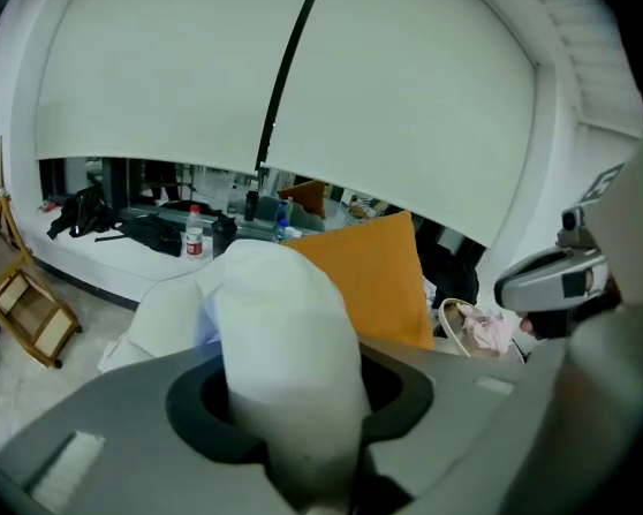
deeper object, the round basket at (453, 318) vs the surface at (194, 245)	round basket at (453, 318)
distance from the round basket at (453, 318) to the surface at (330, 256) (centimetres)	90
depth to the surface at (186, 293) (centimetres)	39
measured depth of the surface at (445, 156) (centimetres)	71
